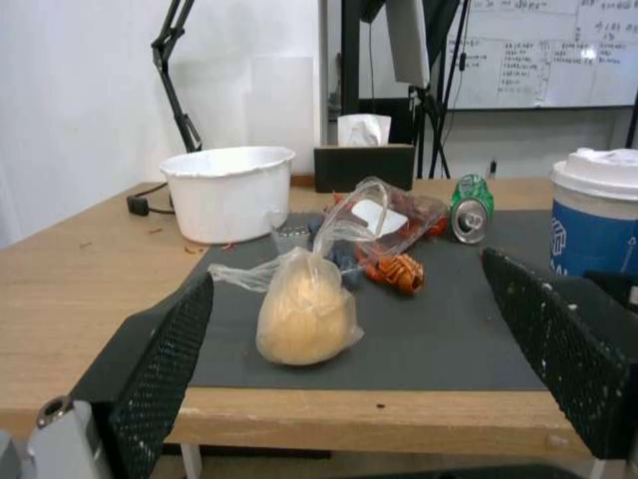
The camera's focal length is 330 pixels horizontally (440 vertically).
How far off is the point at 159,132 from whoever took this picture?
855 millimeters

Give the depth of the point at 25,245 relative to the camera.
545 millimeters

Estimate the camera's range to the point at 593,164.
266 millimeters

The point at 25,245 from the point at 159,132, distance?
389 millimeters

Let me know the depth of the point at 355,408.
249 millimeters

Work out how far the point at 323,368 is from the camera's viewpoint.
285 millimeters

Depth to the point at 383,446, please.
241 millimeters

